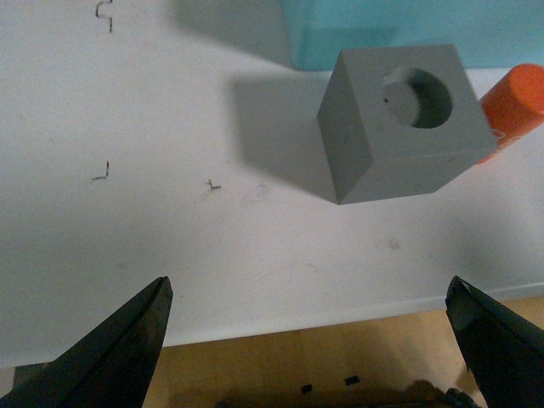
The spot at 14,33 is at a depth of 31.1 centimetres.
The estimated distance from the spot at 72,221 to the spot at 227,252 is 12.0 centimetres.
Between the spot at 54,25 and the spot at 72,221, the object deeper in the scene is the spot at 54,25.
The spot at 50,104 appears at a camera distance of 28.9 centimetres.
